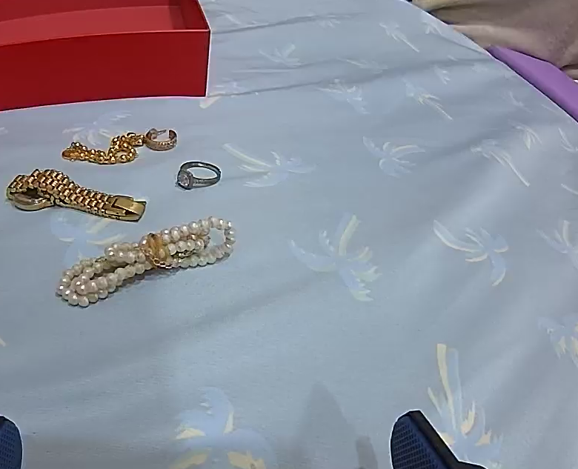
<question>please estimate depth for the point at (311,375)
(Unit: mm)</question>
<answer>Roughly 149 mm</answer>
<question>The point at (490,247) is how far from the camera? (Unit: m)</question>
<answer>Roughly 0.227 m</answer>
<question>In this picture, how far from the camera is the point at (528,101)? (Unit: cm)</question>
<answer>Roughly 47.5 cm</answer>
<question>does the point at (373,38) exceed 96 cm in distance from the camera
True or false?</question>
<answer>False</answer>
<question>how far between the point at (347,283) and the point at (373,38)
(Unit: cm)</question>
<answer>Roughly 36.8 cm</answer>
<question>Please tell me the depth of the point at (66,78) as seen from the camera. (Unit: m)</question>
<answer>Roughly 0.255 m</answer>
